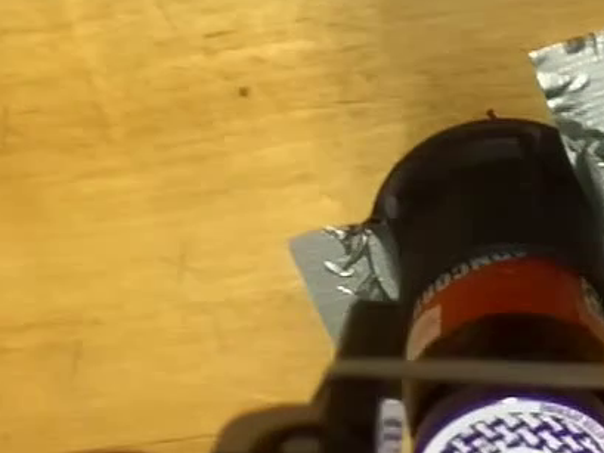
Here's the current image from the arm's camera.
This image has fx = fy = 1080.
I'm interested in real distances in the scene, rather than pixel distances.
[request] how far is it point (55,151) to point (374,121)
[reply] approx 0.122 meters
[request] For this image, determine the depth of point (11,313).
[reply] Maybe 0.480 meters.
[request] Depth to point (86,348), please.
[reply] Somewhere near 0.487 meters.
[request] is point (414,235) closer than 0.2 meters to the camera
Return a boolean.
[reply] false
[request] Guess how far point (80,341) is from the lens.
[reply] Roughly 0.486 meters.
